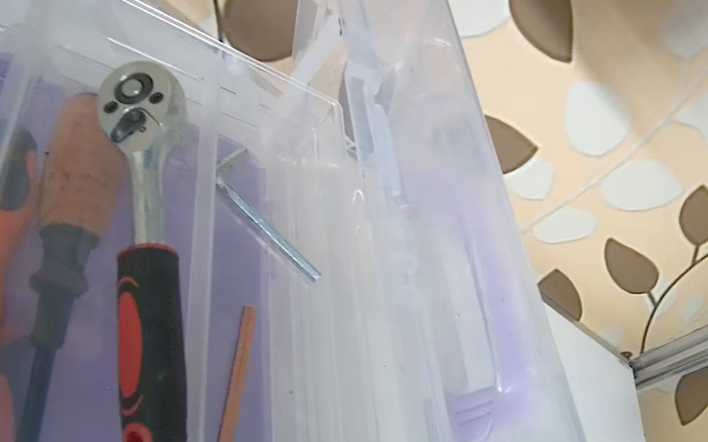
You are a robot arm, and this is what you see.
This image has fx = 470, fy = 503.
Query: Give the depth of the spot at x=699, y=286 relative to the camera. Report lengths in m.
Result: 0.528 m.
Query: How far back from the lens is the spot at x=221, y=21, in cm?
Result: 49.2 cm.
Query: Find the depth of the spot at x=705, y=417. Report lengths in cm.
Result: 52.9 cm.
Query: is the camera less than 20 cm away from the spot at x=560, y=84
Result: Nope.
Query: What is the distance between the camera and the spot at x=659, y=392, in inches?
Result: 23.9 in.
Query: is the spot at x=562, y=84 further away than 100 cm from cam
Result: Nope.
